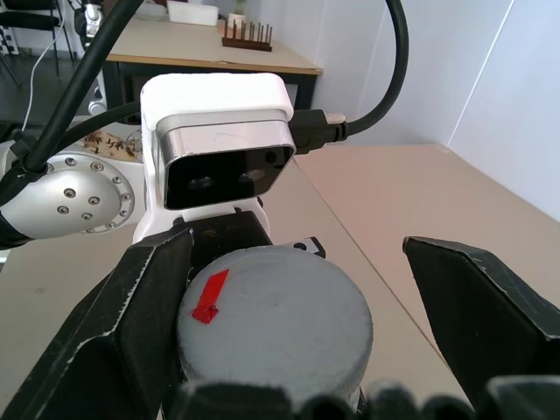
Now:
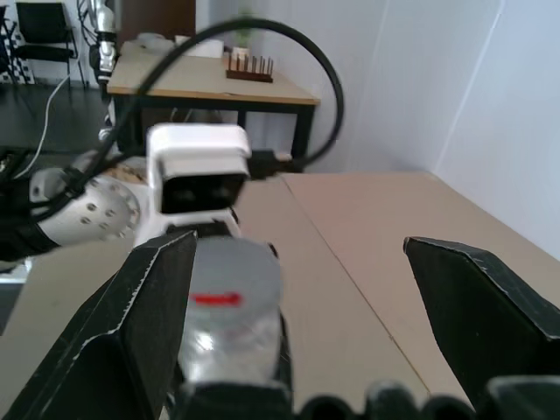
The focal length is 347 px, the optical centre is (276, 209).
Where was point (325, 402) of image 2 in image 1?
on the gripper
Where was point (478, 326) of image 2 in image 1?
on the gripper
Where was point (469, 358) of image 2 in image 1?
on the gripper
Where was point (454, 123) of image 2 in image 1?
[472, 93]
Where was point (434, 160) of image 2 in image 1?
[448, 133]
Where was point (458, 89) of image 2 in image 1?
[478, 55]
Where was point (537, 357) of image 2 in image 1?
on the gripper
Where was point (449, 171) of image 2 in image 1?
[464, 144]
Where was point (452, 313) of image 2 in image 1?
on the gripper
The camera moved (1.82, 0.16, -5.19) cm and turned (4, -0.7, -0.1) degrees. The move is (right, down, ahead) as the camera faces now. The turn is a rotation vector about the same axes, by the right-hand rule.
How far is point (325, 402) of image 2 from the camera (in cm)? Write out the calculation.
Match in image 1: it moves with the camera, so can't triangulate
Depth by eye ≈ 5.3 cm
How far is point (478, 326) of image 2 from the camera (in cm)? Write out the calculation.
Match in image 1: it moves with the camera, so can't triangulate
Depth by eye ≈ 7.1 cm
